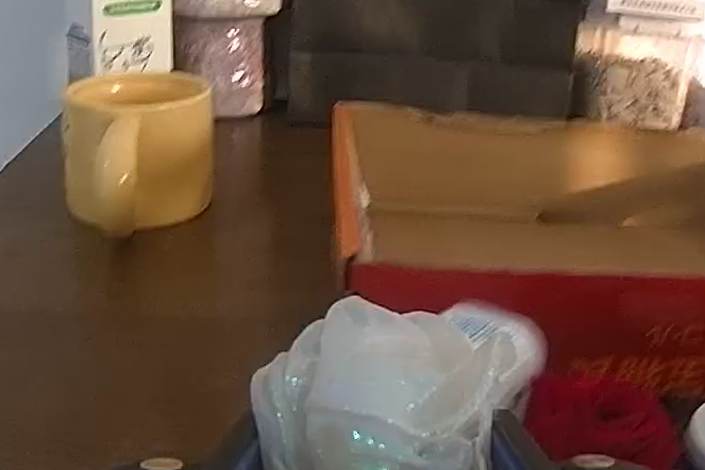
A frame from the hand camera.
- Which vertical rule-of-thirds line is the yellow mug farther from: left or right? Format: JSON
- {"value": "right"}
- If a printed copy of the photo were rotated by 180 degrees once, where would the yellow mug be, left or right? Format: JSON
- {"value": "right"}
